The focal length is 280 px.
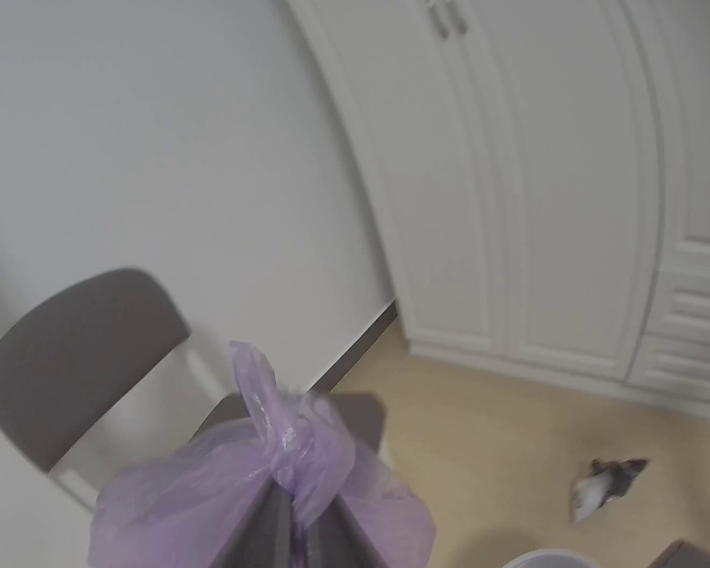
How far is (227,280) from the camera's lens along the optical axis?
0.763m

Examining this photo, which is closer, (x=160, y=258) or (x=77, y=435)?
(x=77, y=435)

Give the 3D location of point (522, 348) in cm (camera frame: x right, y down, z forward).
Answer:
(54.7, 18.8, 84.6)

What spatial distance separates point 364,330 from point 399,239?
492 millimetres

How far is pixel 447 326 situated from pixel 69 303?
1.058 meters

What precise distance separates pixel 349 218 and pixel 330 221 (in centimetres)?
11.4

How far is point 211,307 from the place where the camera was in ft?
2.367

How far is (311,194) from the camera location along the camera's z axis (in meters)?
1.016

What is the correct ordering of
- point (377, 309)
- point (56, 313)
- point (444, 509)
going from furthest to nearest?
point (377, 309) → point (444, 509) → point (56, 313)

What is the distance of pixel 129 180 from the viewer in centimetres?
54.1

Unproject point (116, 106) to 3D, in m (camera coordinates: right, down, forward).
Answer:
(-0.566, -0.491, 0.493)

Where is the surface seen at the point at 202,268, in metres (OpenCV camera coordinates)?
(-0.416, -0.053, 0.702)

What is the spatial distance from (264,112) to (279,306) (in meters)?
0.669

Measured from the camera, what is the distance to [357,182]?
3.947 feet

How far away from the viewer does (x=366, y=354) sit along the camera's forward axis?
1284 millimetres

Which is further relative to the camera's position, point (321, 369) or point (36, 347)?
point (321, 369)

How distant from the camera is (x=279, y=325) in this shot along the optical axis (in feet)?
2.976

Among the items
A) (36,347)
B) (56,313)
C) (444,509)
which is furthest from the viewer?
(444,509)

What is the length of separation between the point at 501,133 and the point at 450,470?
87.3 cm

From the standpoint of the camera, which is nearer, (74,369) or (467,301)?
(74,369)

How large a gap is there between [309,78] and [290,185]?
1.632 feet

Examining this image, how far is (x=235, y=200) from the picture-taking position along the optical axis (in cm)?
77.9

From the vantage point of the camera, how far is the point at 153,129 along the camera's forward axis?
580 mm
